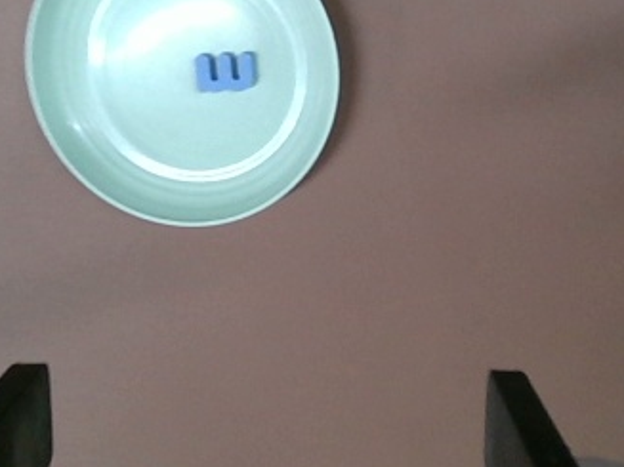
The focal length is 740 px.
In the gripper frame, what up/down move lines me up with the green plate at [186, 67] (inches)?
up by 2.9 inches
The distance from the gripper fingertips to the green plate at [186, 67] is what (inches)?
13.3 inches
